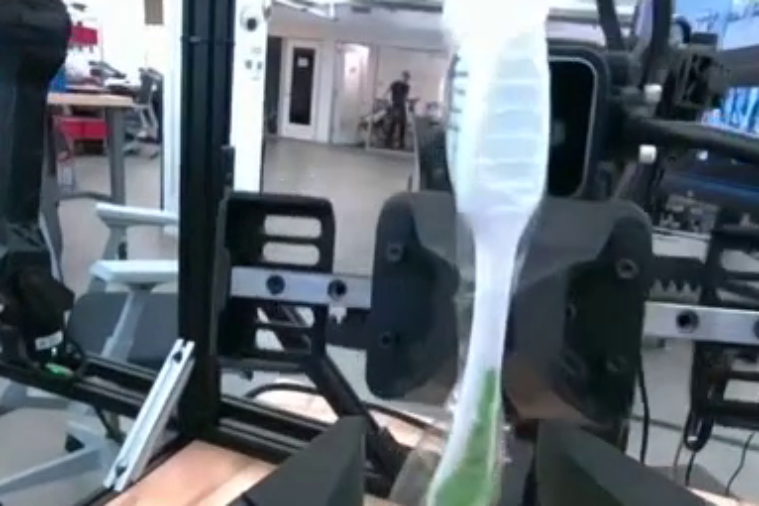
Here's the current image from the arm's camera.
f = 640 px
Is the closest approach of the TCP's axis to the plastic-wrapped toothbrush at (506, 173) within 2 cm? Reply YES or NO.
NO.

